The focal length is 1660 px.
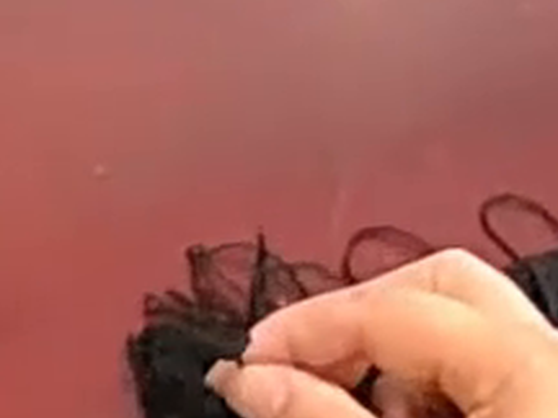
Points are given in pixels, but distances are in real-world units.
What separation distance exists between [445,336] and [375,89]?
0.221m

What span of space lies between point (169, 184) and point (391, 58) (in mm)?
118

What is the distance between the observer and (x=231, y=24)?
0.595m

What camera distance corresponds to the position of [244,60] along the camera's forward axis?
57.9 centimetres

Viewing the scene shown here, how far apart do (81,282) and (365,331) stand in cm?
12.6

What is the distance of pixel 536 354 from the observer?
0.361 m

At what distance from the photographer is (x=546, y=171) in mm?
541

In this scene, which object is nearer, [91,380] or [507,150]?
[91,380]

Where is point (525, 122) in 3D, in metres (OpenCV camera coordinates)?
(0.084, -0.030, 0.571)

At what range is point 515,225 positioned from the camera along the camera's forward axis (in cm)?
51.5

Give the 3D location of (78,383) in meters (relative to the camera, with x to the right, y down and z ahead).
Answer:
(-0.053, 0.046, 0.444)

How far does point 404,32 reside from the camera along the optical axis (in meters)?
0.606

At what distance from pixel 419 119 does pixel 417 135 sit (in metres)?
0.013

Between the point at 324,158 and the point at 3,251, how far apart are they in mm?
112

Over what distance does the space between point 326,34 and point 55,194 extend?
0.453 feet

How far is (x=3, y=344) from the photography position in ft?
1.487

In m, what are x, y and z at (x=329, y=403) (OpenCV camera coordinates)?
(0.011, 0.043, 0.372)

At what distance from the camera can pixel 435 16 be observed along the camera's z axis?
0.616 metres

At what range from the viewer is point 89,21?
1.896 feet
